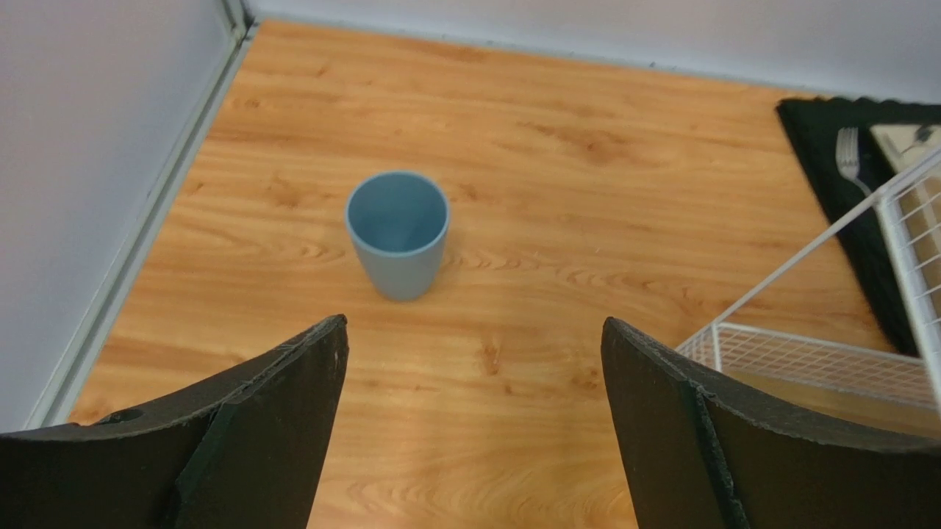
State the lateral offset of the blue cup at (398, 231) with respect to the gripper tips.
73 mm left
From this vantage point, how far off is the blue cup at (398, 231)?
433 mm
